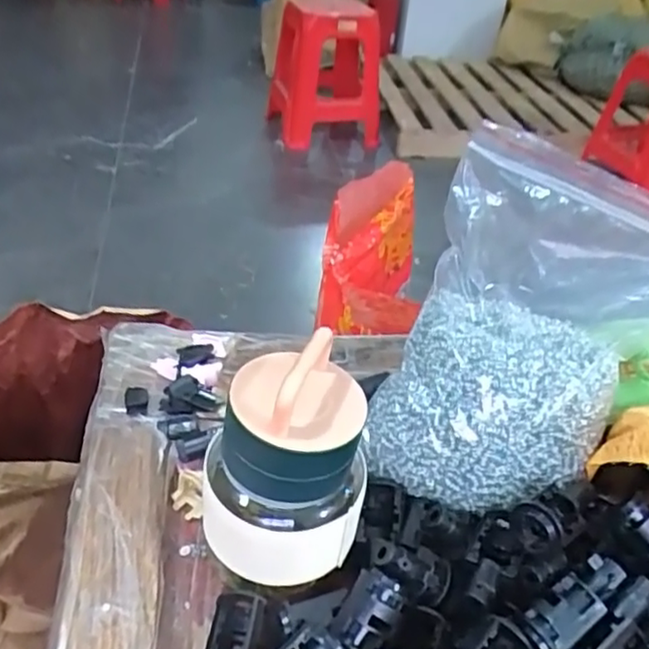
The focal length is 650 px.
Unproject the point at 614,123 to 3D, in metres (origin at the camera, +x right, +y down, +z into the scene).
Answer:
(1.025, -0.711, 2.281)

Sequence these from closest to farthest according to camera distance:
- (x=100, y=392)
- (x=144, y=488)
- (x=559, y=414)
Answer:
(x=559, y=414) → (x=144, y=488) → (x=100, y=392)

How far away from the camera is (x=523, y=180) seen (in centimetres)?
34.5

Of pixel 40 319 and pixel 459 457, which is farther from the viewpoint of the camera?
pixel 40 319

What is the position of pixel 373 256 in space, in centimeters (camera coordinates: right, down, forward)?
(5.6, -7.7, 72.6)

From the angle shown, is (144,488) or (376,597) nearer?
(376,597)

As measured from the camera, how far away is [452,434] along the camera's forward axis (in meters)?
0.33

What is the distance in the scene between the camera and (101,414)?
0.39 meters

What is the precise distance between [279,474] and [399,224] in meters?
0.55

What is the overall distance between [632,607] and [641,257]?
18.7 centimetres

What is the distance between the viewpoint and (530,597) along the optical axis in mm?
299

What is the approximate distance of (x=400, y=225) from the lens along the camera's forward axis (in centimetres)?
77.5

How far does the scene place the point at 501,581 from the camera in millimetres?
305

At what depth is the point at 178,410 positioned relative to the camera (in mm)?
388

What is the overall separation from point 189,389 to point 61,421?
19.06 inches

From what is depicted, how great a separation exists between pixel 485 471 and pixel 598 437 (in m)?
0.06

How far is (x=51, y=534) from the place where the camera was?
63.1 cm

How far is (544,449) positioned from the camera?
1.063 feet

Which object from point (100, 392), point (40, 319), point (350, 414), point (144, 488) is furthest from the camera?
point (40, 319)

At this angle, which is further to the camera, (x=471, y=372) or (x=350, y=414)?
(x=471, y=372)

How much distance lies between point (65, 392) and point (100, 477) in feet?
1.60

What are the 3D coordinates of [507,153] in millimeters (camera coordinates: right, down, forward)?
(95, -89, 335)

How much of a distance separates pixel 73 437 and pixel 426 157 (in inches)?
81.51
